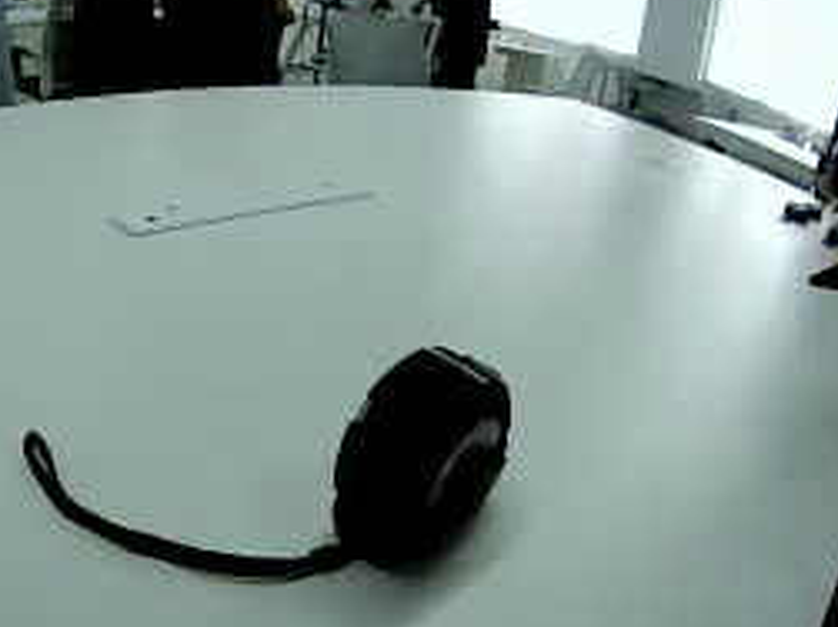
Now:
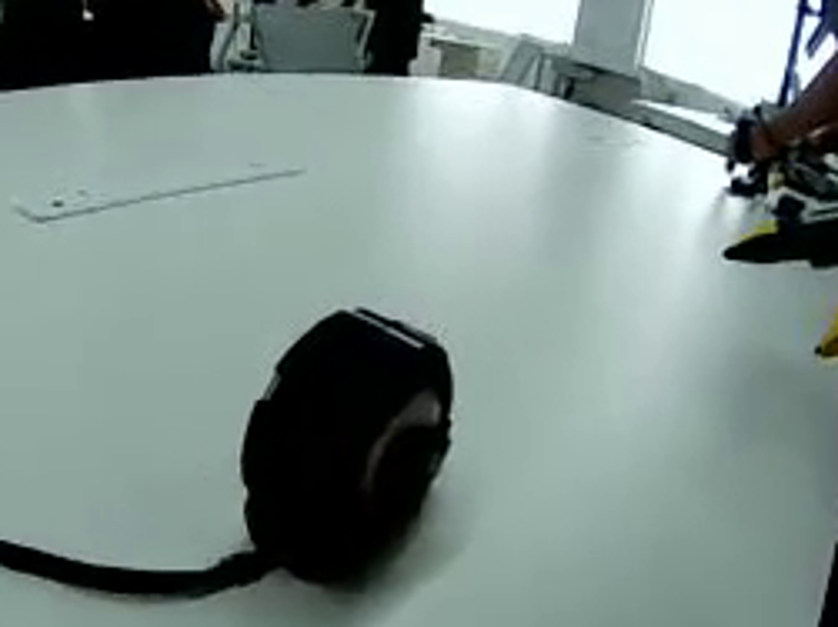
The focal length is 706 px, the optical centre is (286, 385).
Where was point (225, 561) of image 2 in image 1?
[314, 552]
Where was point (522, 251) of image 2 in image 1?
[580, 278]
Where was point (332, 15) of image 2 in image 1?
[400, 21]
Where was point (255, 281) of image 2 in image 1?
[335, 302]
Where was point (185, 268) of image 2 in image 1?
[271, 286]
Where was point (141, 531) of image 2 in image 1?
[240, 526]
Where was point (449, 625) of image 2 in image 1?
[499, 617]
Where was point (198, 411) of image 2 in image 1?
[287, 422]
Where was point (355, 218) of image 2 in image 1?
[426, 241]
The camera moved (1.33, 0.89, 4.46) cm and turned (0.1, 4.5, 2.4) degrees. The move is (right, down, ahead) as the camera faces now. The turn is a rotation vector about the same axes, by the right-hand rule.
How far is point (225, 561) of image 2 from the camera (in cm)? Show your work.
In image 1: (314, 552)
Lens distortion: small
With the camera's turn undone = (314, 552) rotated by (-0.1, -4.5, -2.4) degrees = (266, 553)
Shift in x = 266 − 225 = 41 px
Pixels from centre = 266 − 286 = -20 px
Depth = (focal length × move right − pixels from centre × move ahead) / shift = (706 × 1.33 − (-20) × 4.46) / 41 = (938.98 − (-89.2)) / 41 = 1028.18 / 41 = 25.1 cm
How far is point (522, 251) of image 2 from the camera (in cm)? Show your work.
In image 1: (580, 278)
Lens distortion: too large to triangulate
Depth by eye ≈ 59.7 cm
